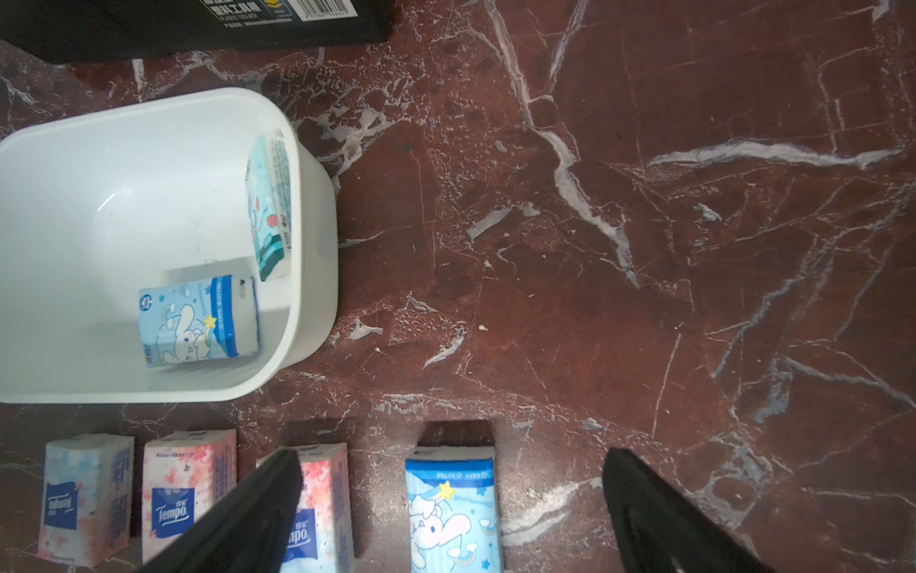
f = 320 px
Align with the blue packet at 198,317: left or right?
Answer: Left.
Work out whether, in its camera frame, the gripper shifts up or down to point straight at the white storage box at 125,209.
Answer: Up.
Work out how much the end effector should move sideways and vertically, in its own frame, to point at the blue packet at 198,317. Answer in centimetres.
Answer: 16.9cm to the left / 2.8cm down.
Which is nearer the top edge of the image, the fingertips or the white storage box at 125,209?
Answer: The white storage box at 125,209.
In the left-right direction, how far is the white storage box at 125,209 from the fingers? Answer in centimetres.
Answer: 27.3cm to the left.
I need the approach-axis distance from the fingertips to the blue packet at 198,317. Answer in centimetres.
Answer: Approx. 11.8cm.
